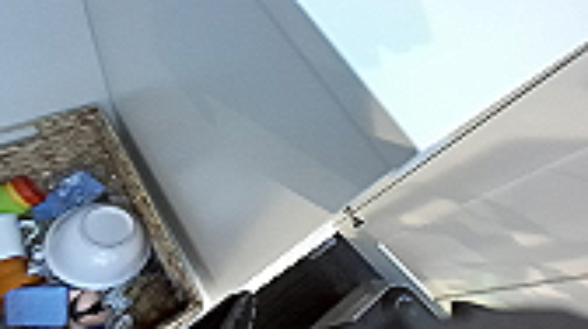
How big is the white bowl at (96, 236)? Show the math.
True size: about 16.0 cm
Endpoints: (96, 204), (96, 288)
Size in pixels = 288 - 204 = 84 px
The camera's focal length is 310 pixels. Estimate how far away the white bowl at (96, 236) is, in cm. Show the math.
Distance = focal length * true size / size in pixels = 310 * 16.0 / 84 = 59.0 cm
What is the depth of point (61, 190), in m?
0.660
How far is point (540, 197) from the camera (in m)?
0.471
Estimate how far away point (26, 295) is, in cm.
56.6
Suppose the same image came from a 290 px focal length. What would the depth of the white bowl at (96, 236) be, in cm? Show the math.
Distance = focal length * true size / size in pixels = 290 * 16.0 / 84 = 55.2 cm
